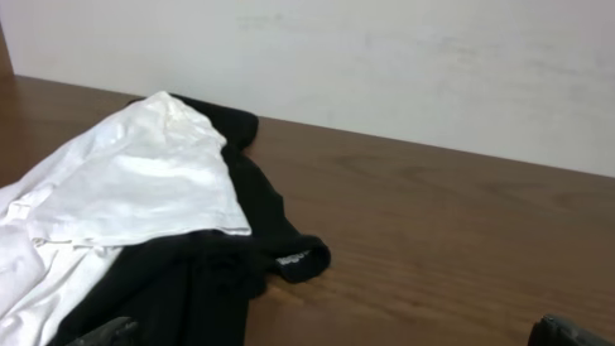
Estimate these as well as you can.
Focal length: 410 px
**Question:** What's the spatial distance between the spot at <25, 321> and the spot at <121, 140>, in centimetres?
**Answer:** 24.4

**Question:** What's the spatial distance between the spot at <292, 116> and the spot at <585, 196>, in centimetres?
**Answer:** 42.8

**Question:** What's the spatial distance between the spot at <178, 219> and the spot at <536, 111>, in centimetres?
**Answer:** 49.8

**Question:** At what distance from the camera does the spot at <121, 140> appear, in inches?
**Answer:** 18.4

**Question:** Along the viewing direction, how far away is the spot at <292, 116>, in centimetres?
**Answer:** 63.1

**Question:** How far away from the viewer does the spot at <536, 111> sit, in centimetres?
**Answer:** 56.2

